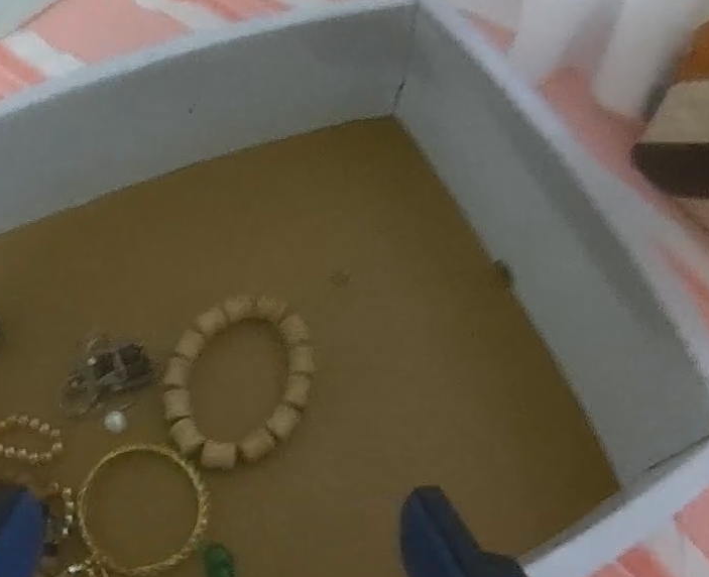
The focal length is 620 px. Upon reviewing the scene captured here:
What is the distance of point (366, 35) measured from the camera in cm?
35.6

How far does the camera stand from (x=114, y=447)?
11.33 inches

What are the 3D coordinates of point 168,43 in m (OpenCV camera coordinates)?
(-0.096, -0.135, 0.308)

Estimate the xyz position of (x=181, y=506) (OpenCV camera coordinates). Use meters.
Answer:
(-0.081, 0.106, 0.278)

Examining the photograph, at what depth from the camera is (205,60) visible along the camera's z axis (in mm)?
317

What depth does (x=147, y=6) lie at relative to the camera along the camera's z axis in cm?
48.3

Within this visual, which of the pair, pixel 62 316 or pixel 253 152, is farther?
pixel 253 152

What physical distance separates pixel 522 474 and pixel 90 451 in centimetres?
22.6

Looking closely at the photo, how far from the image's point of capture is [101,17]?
0.471 m

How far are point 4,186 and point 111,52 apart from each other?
0.186 meters

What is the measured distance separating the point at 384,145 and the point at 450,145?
5.1 cm

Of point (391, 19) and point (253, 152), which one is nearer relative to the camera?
point (391, 19)

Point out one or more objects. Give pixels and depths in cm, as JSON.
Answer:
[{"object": "green pendant", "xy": [221, 576], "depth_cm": 26.2}]

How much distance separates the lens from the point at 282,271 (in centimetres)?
35.4

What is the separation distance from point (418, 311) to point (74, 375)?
19.4 cm

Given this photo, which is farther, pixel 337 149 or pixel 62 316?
pixel 337 149

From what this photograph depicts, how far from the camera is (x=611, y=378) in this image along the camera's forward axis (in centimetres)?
30.3

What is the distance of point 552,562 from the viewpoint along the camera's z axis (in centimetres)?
19.8
